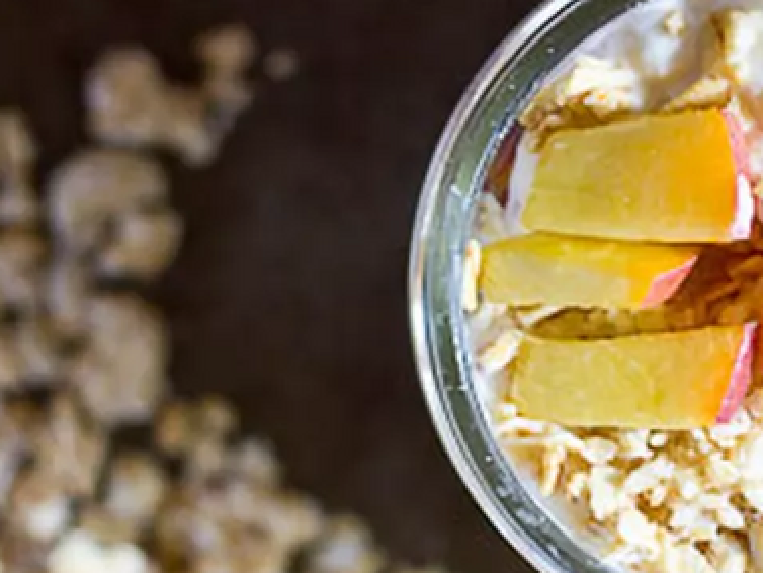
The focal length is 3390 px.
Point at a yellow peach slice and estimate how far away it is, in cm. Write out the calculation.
Location: (634, 379)
Opposite edges: (509, 385), (749, 373)
Size in the image = √((749 - 509)² + (385 - 373)²) = 240 px
Physical size ≈ 2.5 cm
Depth = focal length · physical size / size in the image = 3390 · 2.5 / 240 = 35.3 cm
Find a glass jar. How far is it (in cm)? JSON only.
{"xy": [488, 140], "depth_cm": 37.8}
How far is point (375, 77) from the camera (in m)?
0.42
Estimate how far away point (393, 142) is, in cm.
42.5
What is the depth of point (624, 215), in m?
0.36
